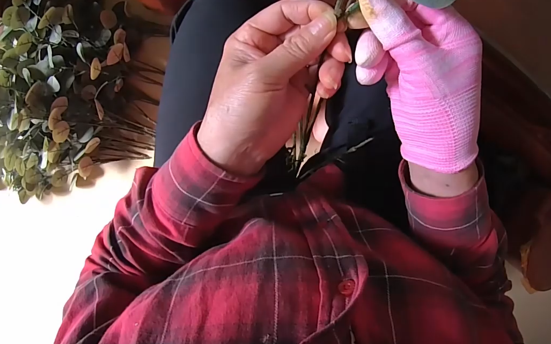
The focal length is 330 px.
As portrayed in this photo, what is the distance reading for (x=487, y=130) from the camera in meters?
0.62

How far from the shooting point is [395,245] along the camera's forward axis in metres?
0.24

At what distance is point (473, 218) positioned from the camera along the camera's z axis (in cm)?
22.2

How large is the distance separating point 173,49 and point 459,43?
308 mm

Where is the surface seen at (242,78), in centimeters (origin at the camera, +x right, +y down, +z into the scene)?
(-2.1, -5.8, 19.8)

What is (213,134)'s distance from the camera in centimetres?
21.4

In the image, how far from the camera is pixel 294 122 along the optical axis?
23.5 cm

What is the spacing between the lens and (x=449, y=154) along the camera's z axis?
187mm

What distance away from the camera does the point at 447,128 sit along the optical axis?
0.583 feet

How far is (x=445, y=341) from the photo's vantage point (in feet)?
0.54

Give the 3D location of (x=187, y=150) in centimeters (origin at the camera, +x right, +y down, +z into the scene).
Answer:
(-6.2, -1.6, 22.9)

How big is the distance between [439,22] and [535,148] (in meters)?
0.55

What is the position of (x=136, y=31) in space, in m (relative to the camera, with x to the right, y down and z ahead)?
(-0.345, -0.361, 0.720)

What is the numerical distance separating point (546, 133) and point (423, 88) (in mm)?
485

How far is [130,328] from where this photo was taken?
170 millimetres

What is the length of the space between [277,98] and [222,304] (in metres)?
0.13

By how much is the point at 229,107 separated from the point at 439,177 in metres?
0.15
